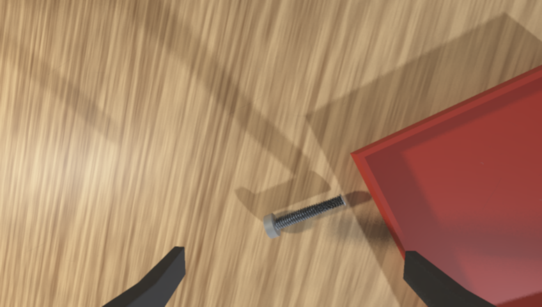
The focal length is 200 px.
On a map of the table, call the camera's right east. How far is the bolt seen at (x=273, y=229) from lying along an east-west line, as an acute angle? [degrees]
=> 24
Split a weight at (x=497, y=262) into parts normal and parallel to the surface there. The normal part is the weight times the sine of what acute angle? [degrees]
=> 90
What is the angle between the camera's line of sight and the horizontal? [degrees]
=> 80
